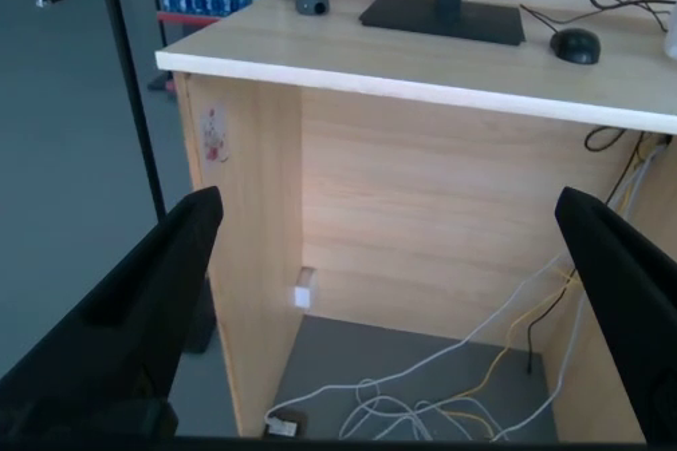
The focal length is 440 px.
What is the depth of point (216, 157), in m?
0.584
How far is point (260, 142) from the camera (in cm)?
72.5
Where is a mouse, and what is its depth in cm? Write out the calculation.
Location: (573, 43)
Edges: (550, 46), (599, 46)
Size in the image = 599 − 550 = 49 px
Physical size ≈ 5.5 cm
Depth = focal length × physical size ÷ size in the image = 440 × 5.5 ÷ 49 = 49.4 cm
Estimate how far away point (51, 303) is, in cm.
138.1
